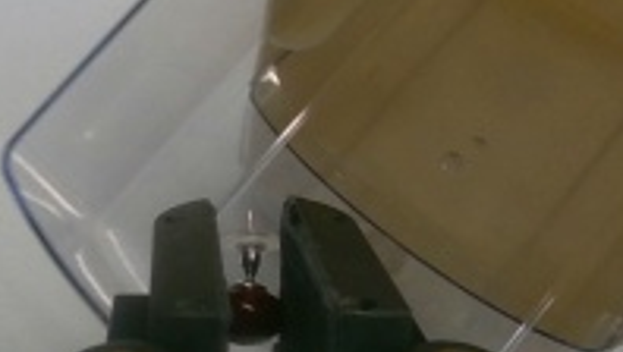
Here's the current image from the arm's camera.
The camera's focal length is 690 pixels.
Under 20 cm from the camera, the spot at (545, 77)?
No

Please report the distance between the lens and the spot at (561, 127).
About 29.7 cm

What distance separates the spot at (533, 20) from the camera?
About 31.7 cm

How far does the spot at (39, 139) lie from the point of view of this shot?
About 26.0 cm

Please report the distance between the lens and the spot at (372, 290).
About 8.3 cm

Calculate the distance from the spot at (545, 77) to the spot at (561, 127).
About 2.4 cm

